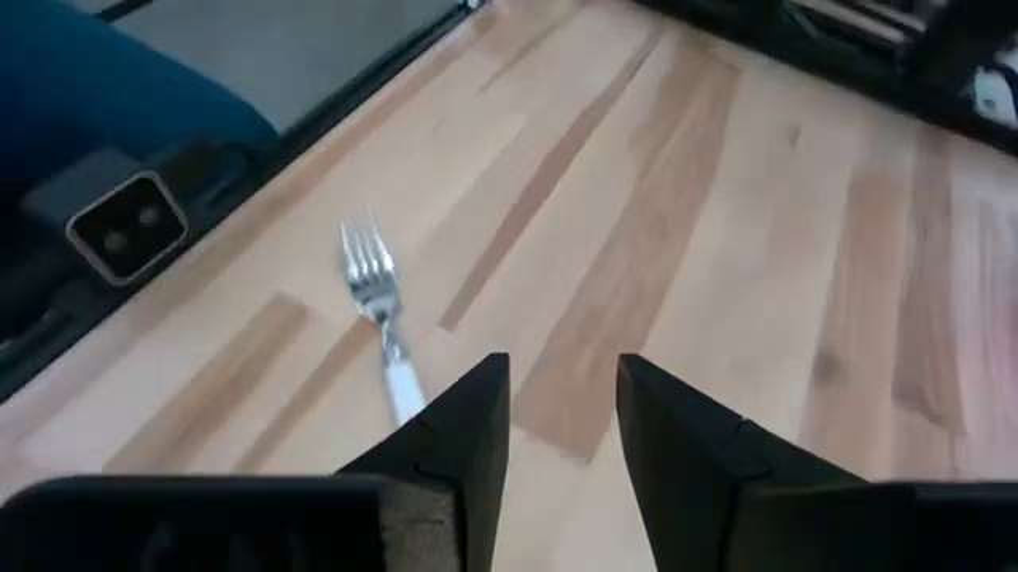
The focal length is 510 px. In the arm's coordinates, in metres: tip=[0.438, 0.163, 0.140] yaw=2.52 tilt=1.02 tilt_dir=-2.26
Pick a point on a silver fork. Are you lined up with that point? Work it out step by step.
Silver fork: pixel (369, 267)
Going straight down, the gripper lands at: (504, 527)
Offset right in the picture: about -0.076 m
Offset up in the picture: about 0.124 m
Picture right, in the arm's axes = (cos(yaw), sin(yaw)) = (cos(2.52), sin(2.52)) = (-0.813, 0.582)
Picture up, in the arm's axes = (-sin(yaw), cos(yaw)) = (-0.582, -0.813)
Move = offset right * picture right + offset up * picture up = -0.076 * (-0.813, 0.582) + 0.124 * (-0.582, -0.813) = (-0.010, -0.145) m
Target = tip + move = (0.438, 0.163) + (-0.010, -0.145) = (0.428, 0.018) m
Length of the move = sqrt((-0.010)^2 + (-0.145)^2) = 0.145 m
Lined up (within 0.02 m)? 0.145 >= 0.02, so no
